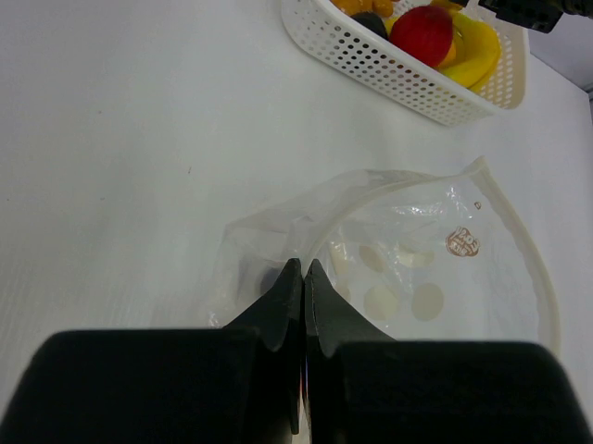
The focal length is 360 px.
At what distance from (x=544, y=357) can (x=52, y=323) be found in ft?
0.999

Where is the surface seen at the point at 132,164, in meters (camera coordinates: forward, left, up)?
(0.302, 0.141, 0.049)

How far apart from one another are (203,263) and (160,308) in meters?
0.050

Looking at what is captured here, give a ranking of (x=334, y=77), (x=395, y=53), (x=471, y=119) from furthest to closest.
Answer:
1. (x=471, y=119)
2. (x=334, y=77)
3. (x=395, y=53)

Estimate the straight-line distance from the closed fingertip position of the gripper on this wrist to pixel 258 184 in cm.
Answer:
21.5

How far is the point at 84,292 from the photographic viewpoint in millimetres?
267

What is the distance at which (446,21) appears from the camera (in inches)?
15.90

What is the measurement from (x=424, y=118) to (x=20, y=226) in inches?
18.03

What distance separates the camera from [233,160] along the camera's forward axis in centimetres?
34.6

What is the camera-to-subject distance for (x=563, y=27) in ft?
2.112

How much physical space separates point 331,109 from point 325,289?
342 millimetres

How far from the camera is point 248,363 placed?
39 mm

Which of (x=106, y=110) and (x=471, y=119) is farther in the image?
(x=471, y=119)

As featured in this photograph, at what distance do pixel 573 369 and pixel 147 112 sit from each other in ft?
2.155

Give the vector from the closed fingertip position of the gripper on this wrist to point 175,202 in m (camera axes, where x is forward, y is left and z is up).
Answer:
(0.163, 0.109, 0.037)

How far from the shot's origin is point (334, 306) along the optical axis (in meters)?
0.094

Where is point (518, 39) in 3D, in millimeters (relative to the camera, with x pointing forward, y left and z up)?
(493, -300, 253)

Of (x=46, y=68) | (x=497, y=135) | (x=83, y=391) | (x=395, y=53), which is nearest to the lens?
(x=83, y=391)

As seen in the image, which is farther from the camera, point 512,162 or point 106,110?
point 512,162

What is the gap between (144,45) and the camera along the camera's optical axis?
1.074 ft

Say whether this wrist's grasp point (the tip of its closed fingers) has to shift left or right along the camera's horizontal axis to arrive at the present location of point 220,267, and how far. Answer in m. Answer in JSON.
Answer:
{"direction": "left", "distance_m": 0.072}

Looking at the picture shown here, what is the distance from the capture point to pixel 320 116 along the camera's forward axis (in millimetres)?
405

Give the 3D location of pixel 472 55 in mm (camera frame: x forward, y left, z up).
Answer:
(474, -226, 222)

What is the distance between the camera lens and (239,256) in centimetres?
32.6

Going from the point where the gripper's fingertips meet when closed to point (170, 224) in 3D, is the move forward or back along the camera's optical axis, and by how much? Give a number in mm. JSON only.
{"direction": "forward", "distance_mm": 157}

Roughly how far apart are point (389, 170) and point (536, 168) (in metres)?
0.330
